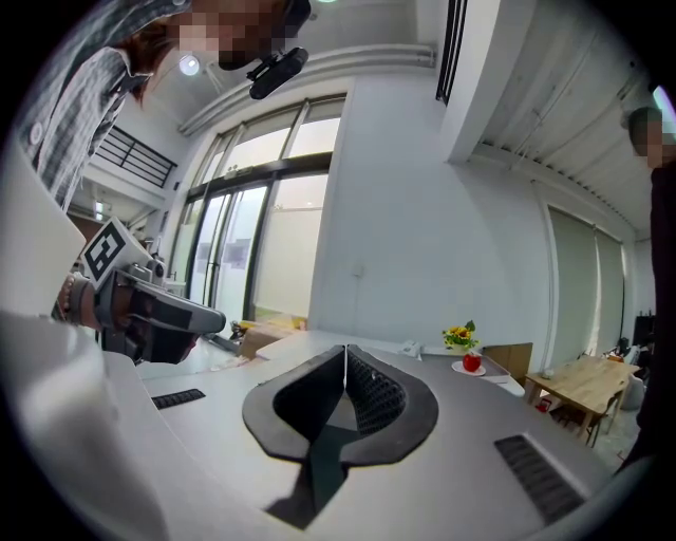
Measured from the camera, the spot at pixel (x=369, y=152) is 1392 mm away.
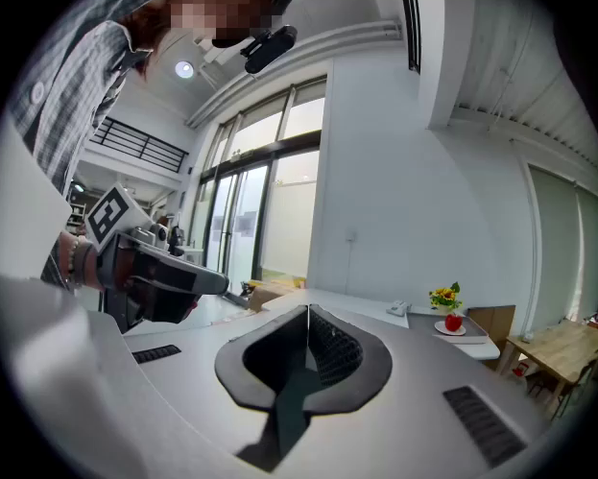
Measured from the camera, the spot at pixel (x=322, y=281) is 1301 mm away.
